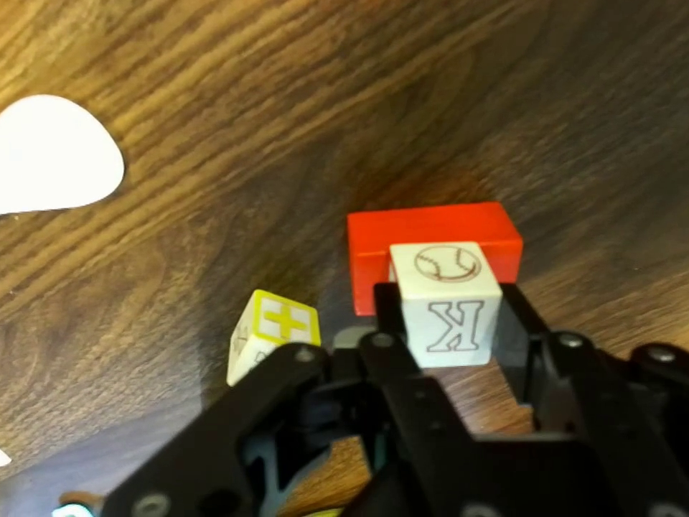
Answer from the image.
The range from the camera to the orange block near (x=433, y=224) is 19.0 centimetres.
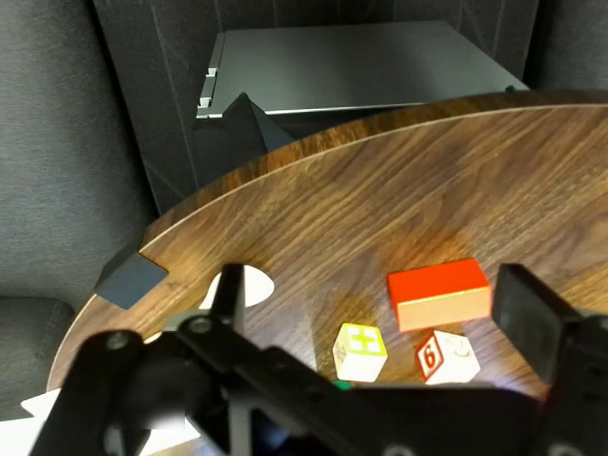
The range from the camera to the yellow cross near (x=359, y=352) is 33.5 centimetres.
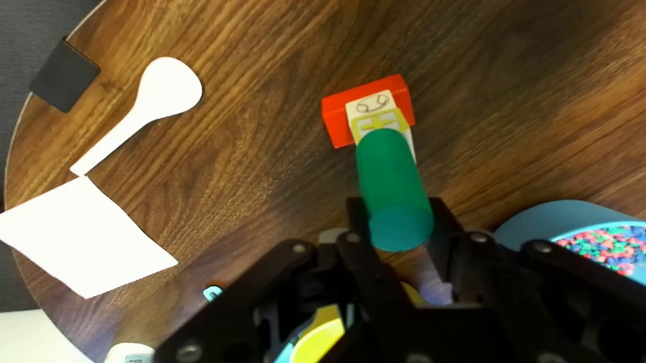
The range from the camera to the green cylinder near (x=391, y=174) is 16.2 centimetres.
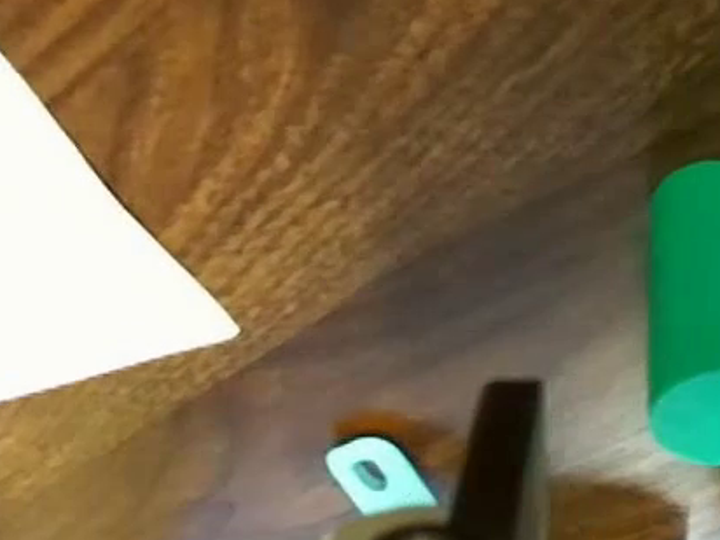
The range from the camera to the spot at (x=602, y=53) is 24.9 centimetres.
